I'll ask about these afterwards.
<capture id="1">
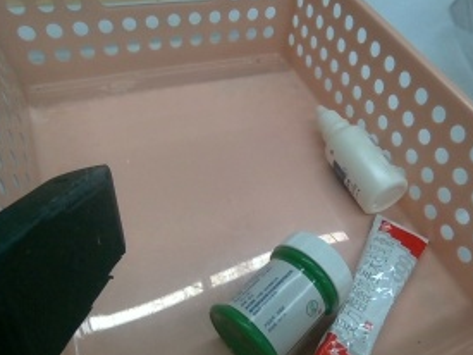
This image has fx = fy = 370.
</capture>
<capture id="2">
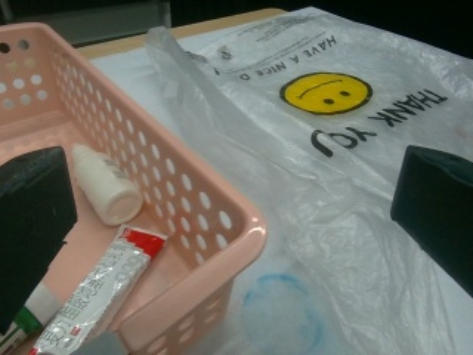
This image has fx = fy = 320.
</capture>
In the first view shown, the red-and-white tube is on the right.
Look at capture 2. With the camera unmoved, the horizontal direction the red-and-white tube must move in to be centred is right.
